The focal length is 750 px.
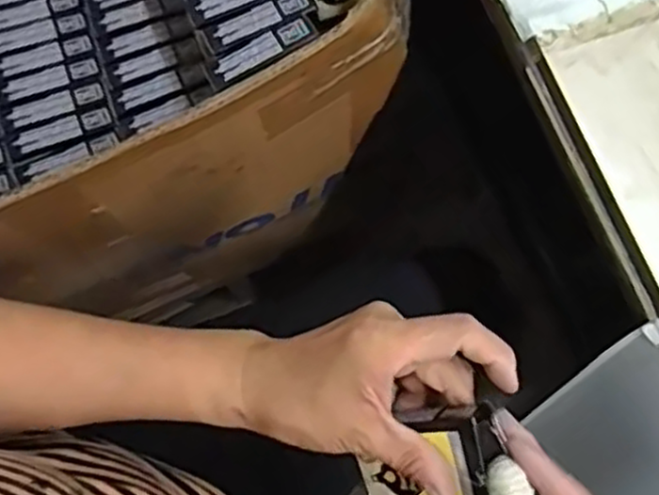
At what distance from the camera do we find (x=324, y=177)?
704mm

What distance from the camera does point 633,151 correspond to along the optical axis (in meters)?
0.402

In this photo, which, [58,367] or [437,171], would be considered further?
[437,171]

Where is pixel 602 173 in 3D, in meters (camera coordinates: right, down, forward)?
(0.153, -0.042, 0.404)

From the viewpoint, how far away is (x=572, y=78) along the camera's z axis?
422 millimetres

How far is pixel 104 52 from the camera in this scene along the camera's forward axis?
54.0 cm

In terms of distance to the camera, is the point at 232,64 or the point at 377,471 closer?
the point at 377,471

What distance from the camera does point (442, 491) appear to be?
324mm

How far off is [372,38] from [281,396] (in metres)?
0.264

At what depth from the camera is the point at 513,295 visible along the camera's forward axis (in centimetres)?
87.0

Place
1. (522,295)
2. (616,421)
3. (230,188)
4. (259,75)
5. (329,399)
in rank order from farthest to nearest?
1. (522,295)
2. (230,188)
3. (259,75)
4. (616,421)
5. (329,399)

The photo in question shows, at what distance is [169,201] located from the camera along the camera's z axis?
570mm

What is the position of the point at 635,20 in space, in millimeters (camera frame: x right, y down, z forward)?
(183, -136, 428)

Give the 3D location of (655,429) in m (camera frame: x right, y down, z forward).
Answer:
(0.177, 0.099, 0.384)

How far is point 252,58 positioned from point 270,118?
61mm

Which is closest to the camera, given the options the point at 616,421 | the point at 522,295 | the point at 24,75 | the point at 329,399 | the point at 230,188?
the point at 329,399

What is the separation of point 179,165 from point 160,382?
185mm

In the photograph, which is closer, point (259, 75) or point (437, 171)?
point (259, 75)

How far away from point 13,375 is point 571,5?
0.359 meters

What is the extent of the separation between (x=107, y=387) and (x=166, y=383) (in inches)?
1.07

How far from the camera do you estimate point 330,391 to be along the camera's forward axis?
13.32 inches

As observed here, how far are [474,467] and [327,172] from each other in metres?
0.402

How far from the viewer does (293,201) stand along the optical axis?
72.6 centimetres
